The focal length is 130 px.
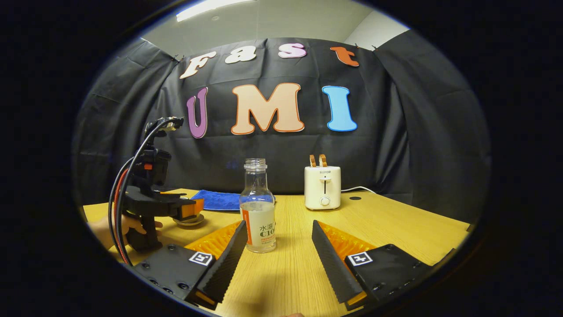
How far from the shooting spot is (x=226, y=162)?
2.070 feet

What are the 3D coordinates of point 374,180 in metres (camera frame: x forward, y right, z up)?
(0.628, 0.537, -0.076)

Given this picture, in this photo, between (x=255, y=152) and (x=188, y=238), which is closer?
(x=188, y=238)

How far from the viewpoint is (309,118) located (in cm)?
58.4

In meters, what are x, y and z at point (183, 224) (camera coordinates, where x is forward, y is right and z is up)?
(0.247, -0.269, -0.170)

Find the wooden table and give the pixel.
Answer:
(396, 220)

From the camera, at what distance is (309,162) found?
24.63 inches

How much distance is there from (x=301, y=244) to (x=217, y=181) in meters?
0.57

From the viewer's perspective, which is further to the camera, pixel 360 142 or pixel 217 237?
pixel 360 142

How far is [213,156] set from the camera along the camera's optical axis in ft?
2.05

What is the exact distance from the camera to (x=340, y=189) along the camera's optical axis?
16.57 inches

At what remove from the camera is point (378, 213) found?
0.34 m

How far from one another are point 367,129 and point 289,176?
0.52 metres

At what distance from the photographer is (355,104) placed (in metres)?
0.55

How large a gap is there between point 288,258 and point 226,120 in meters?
0.68

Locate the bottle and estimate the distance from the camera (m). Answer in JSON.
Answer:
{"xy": [258, 211], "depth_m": 0.203}

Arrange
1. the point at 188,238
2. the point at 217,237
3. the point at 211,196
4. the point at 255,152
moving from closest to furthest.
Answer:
the point at 217,237
the point at 188,238
the point at 211,196
the point at 255,152

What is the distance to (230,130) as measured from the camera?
60.0 centimetres

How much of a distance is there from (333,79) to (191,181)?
107.1 cm
